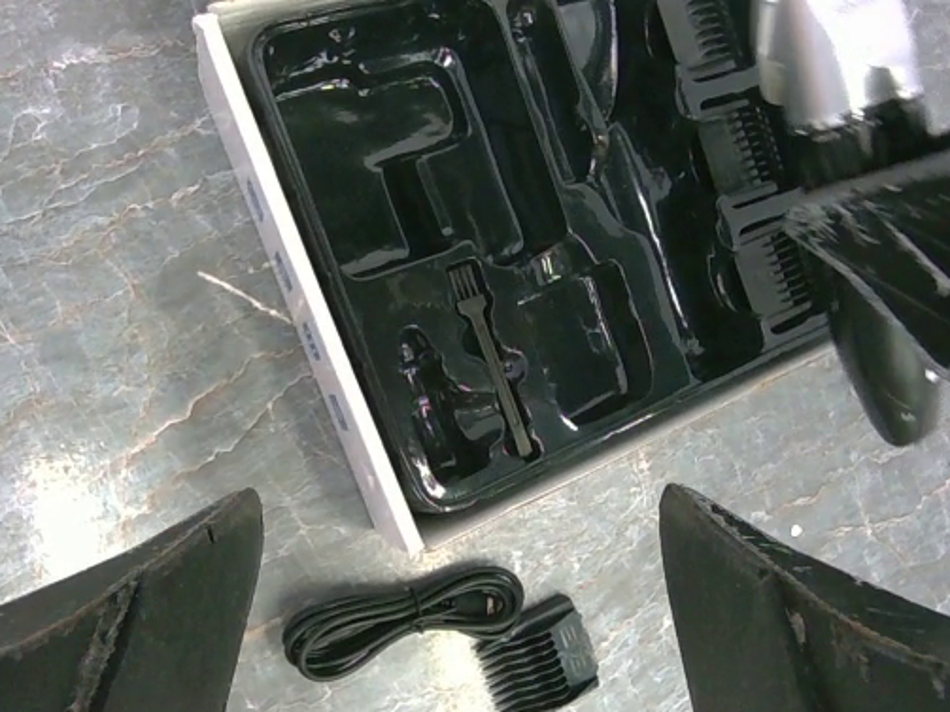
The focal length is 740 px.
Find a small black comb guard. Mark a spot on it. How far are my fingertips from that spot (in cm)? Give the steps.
Where the fingertips would meet: pixel (459, 502), depth ≈ 14.9 cm
Small black comb guard: pixel (539, 667), depth ≈ 35.3 cm
Ahead = object depth - fingertip depth = 35.3 - 14.9 = 20.4 cm
Right of the fingertips ≈ 3.6 cm
Down from the fingertips ≈ 10.4 cm
Straight-line distance = sqrt(ahead^2 + right^2 + down^2) = sqrt(20.4^2 + 3.6^2 + 10.4^2) = 23.2 cm
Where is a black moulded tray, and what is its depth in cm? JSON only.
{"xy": [563, 135], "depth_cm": 31.8}
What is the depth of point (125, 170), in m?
0.297
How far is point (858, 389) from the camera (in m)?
0.273
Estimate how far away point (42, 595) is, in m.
0.091
